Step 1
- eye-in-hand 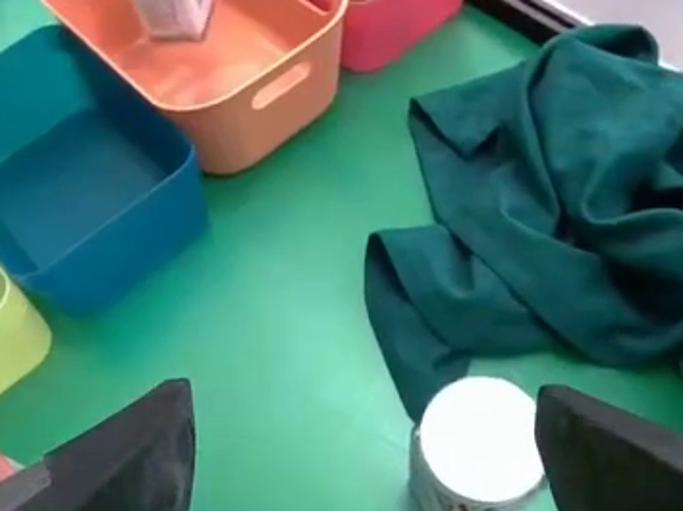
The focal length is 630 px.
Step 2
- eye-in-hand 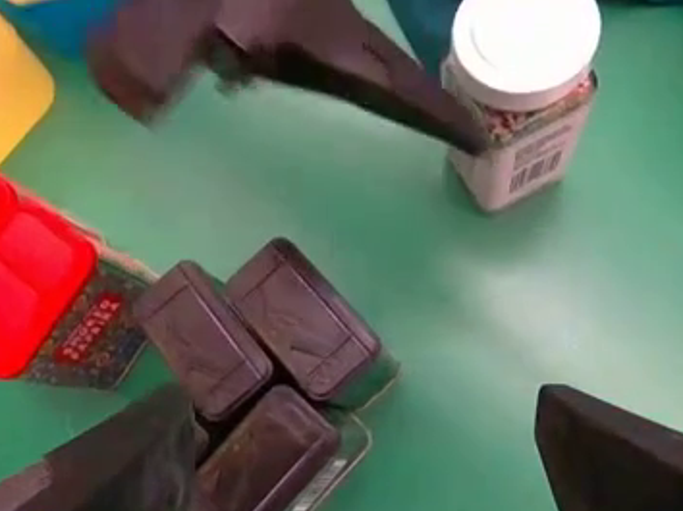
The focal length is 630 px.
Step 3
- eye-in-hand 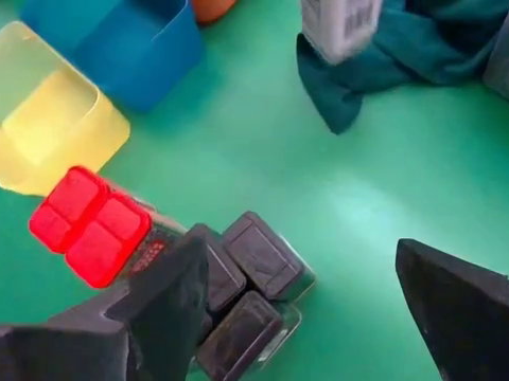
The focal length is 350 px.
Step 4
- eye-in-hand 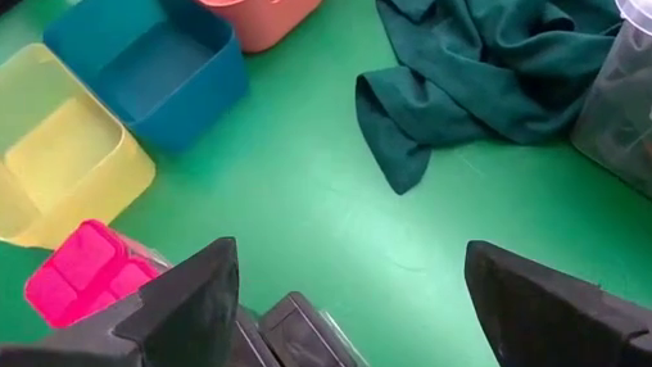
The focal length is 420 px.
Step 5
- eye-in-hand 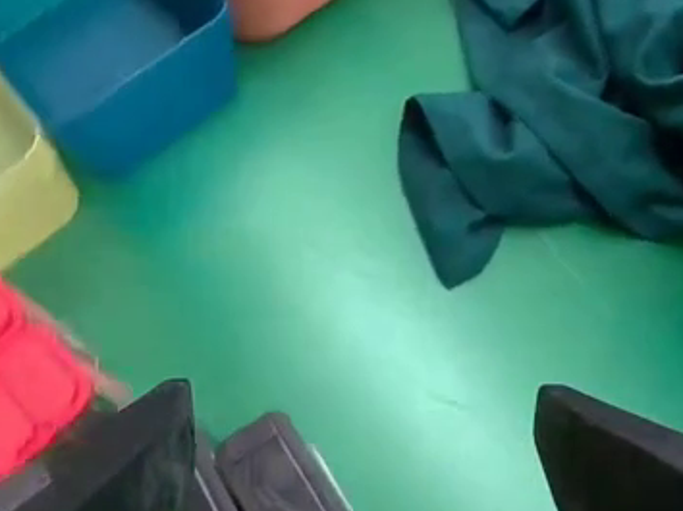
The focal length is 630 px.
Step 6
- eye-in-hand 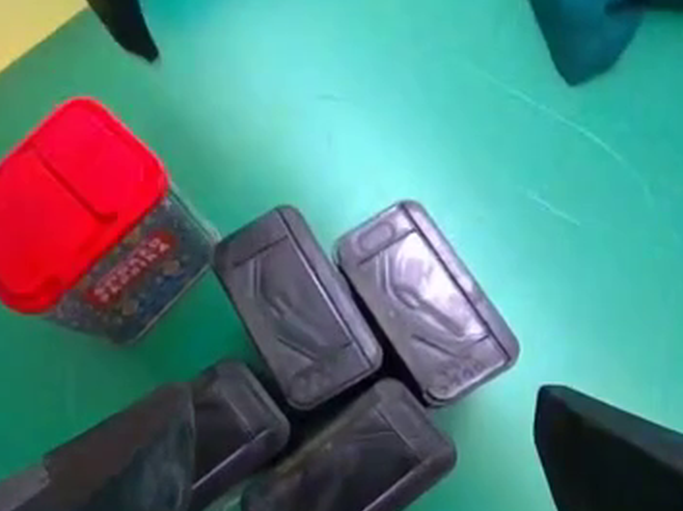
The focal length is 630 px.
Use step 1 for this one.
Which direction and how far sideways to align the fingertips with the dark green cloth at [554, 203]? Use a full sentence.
For the fingers to line up with the dark green cloth at [554, 203], the hand should shift 0.123 m right.

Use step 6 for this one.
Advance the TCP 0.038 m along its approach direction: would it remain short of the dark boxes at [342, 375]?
yes

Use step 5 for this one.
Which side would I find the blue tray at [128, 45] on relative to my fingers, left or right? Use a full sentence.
To reach the blue tray at [128, 45], the hand has to go left.

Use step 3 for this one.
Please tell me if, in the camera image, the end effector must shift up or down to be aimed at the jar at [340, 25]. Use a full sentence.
In the camera picture, the vertical way to aim at the jar at [340, 25] is up.

